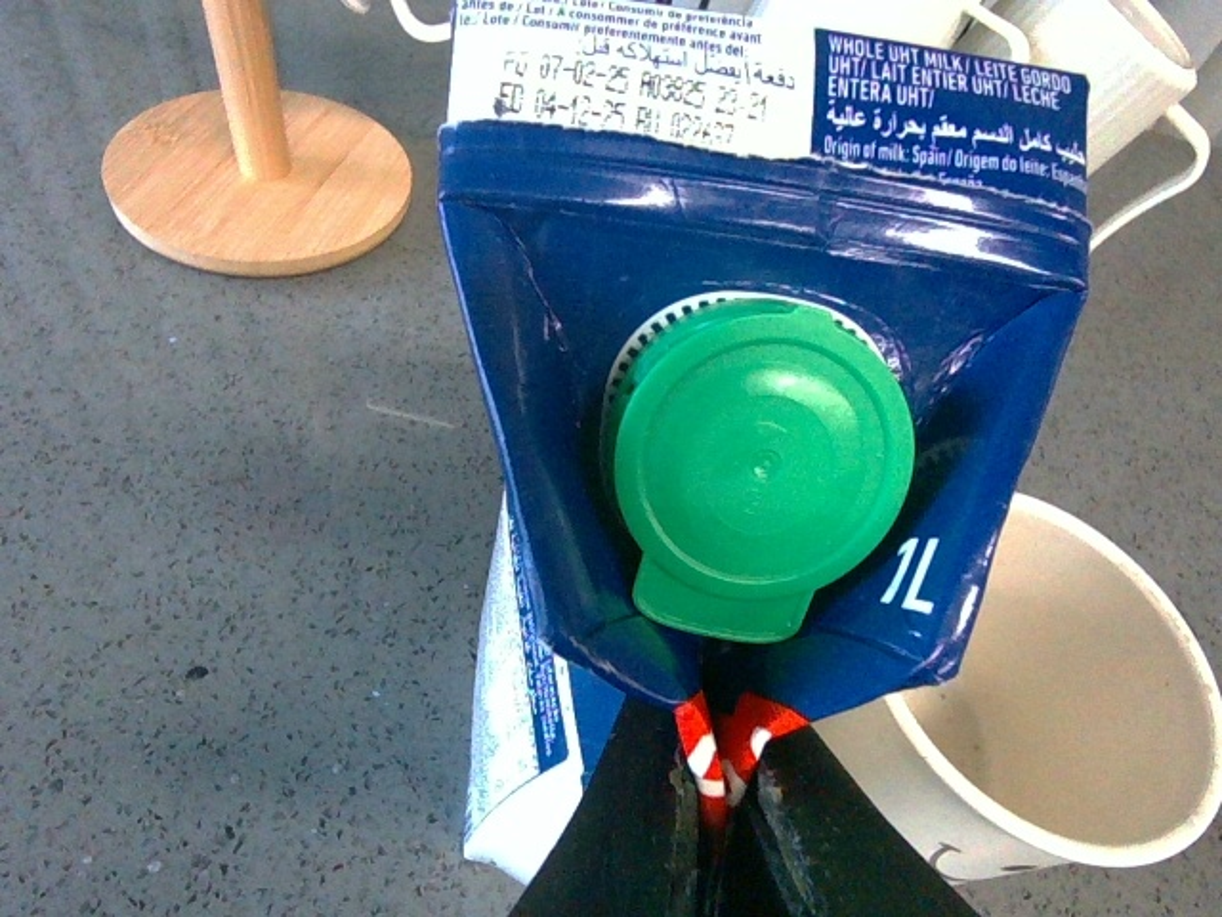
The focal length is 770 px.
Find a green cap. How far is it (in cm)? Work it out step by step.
Location: (762, 469)
Edges: (758, 302), (758, 642)
Span in the image = 642 − 302 = 340 px
Actual span ≈ 3.6 cm
Depth = focal length × actual span / span in the image = 770 × 3.6 / 340 = 8.2 cm
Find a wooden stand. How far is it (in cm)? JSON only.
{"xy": [256, 172], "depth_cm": 33.5}
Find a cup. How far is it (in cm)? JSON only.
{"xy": [1072, 709], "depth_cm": 22.0}
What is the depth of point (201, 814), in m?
0.200
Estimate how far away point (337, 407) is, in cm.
28.9
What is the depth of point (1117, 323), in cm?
43.8
